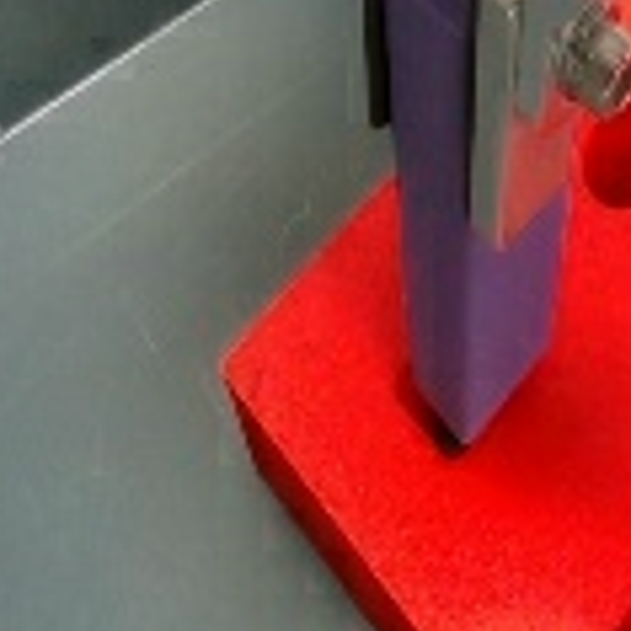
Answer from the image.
quick q: the point at (360, 403) under 4 inches from the cam? Answer yes or no.
no

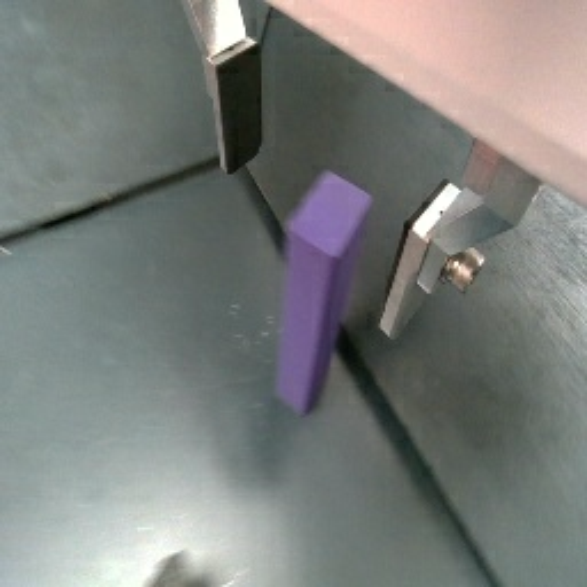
quick q: the point at (411, 443) under 10 inches from the cam? Answer yes or no.
yes

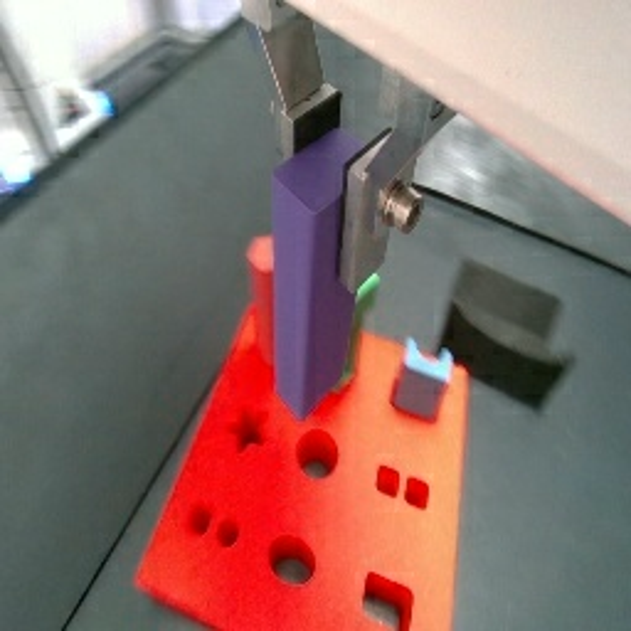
quick q: the point at (193, 528) under 8 inches from the cam? Answer yes or no.
no

